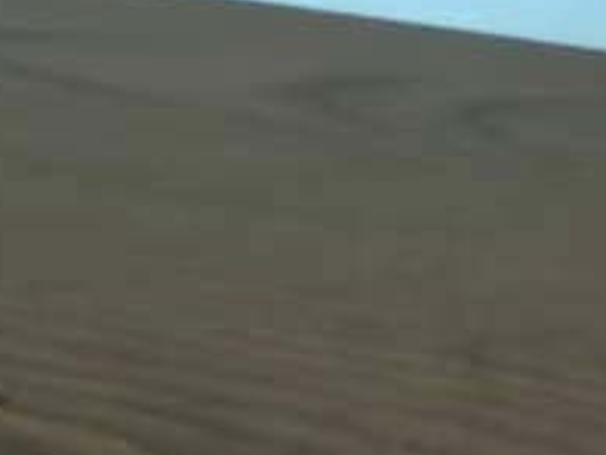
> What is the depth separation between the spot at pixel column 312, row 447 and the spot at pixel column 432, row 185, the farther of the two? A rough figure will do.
~0.12 meters
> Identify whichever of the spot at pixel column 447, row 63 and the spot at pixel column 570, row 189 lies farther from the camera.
The spot at pixel column 447, row 63
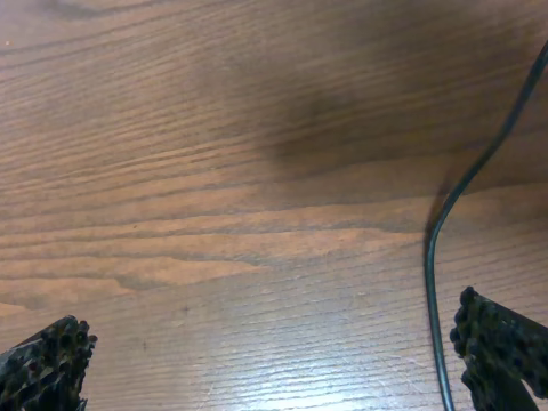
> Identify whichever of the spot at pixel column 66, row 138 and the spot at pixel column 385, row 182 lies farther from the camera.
The spot at pixel column 66, row 138
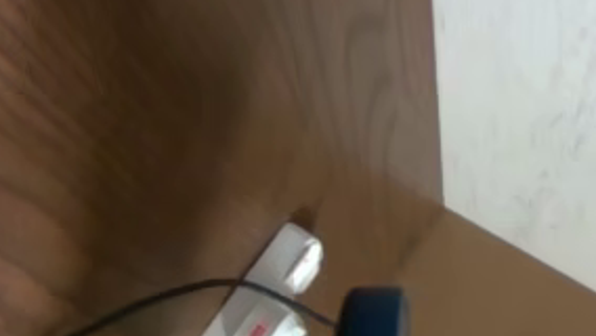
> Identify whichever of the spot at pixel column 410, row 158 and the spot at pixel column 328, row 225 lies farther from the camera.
The spot at pixel column 410, row 158
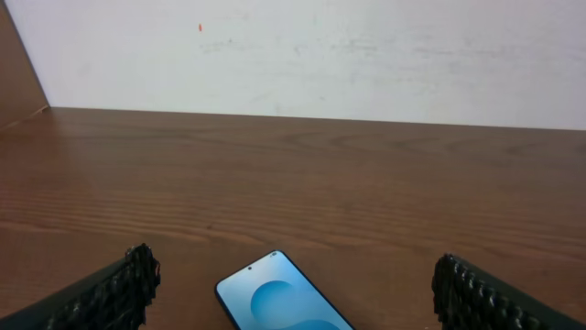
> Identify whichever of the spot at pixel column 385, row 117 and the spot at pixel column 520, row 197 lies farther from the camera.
The spot at pixel column 385, row 117
